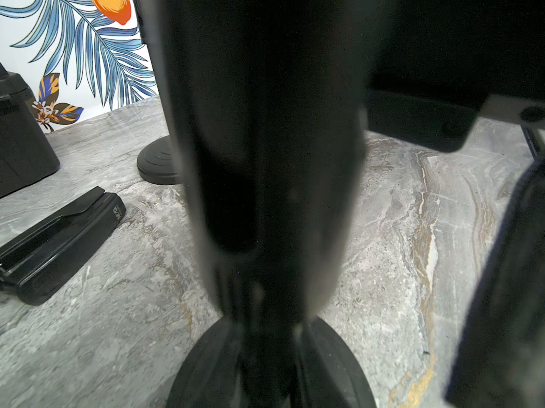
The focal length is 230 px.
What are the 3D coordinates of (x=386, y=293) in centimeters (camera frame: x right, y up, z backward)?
(8.4, -6.2, -17.3)

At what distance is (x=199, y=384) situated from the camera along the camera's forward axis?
93mm

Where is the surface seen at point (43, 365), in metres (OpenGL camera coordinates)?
(-0.142, -0.094, -0.146)

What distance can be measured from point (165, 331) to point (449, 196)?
0.291 m

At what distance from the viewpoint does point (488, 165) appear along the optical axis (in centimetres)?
28.4

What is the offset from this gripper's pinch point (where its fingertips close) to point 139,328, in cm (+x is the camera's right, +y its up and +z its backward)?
(-9.1, -3.4, -6.3)

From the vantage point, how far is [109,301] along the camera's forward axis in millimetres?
175

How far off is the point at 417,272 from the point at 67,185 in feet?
1.295

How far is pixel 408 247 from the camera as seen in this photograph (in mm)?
202

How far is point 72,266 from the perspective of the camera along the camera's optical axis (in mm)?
190

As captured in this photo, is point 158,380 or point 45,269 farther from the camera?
point 45,269

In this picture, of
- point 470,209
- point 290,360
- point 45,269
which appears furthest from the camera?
point 470,209

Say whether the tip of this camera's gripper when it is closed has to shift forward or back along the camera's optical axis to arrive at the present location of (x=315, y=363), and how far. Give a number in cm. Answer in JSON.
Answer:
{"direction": "back", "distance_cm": 3.0}

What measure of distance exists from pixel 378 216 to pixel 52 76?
0.605 meters

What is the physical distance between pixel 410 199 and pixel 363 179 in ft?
0.174

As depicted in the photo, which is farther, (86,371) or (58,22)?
(58,22)

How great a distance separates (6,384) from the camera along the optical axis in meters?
0.140

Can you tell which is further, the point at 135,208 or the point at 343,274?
the point at 135,208

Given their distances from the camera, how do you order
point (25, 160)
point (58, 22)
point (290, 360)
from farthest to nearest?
point (58, 22) → point (25, 160) → point (290, 360)

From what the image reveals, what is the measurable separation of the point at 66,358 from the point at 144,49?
2.013 ft

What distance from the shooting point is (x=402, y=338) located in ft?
0.497

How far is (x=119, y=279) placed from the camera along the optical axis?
0.187 meters

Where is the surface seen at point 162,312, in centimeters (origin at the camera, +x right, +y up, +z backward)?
(-7.9, -7.3, -16.8)

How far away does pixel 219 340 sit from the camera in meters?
0.112

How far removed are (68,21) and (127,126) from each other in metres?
0.219

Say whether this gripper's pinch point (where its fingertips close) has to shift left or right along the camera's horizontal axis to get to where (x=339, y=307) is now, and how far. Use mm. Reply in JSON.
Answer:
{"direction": "right", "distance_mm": 48}

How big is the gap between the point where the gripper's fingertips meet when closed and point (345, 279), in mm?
102
